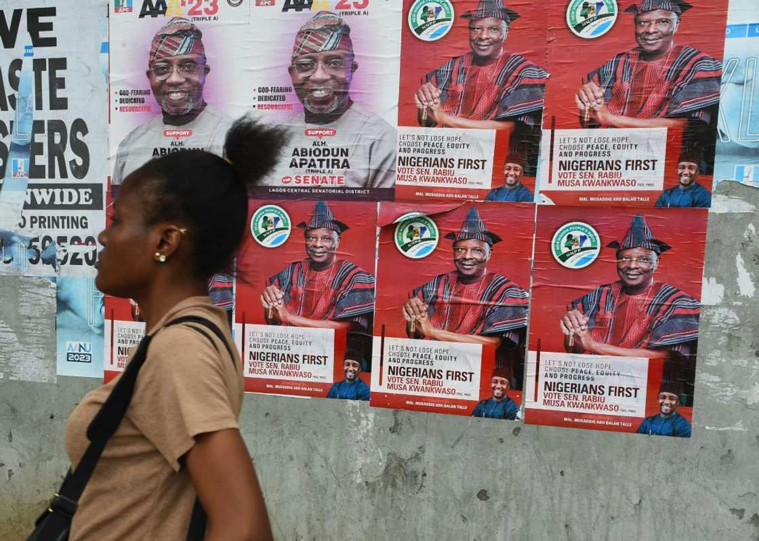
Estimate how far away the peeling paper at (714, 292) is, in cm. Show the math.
Edge pixels: (712, 277), (712, 305)
Real size ≈ 12.2 cm
Size in pixels = 305 − 277 = 28 px
Focal length ≈ 690 px
Depth = focal length × real size ÷ size in pixels = 690 × 12.2 ÷ 28 = 300.6 cm
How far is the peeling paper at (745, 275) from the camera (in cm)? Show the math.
Edge pixels: (739, 252), (748, 297)
Real size ≈ 19.7 cm
Size in pixels = √((748 − 739)² + (297 − 252)²) = 46 px
Depth = focal length × real size ÷ size in pixels = 690 × 19.7 ÷ 46 = 295.5 cm
